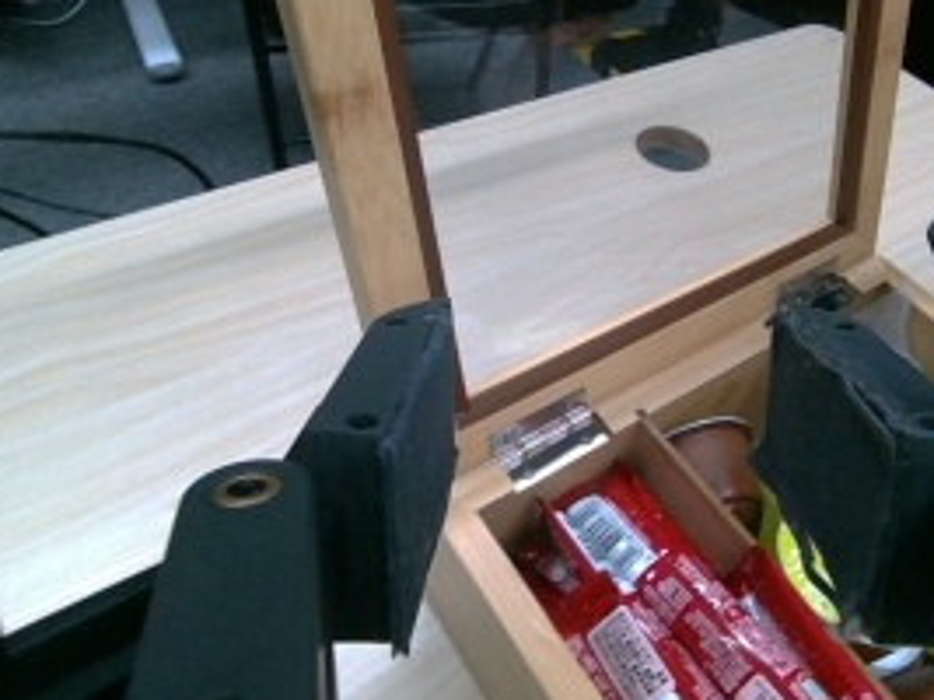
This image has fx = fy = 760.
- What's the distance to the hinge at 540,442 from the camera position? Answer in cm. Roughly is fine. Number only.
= 25
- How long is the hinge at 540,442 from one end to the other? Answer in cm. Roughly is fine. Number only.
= 4
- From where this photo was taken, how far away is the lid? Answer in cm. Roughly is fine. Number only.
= 24
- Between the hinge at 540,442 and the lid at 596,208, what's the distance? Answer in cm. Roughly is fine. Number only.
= 8
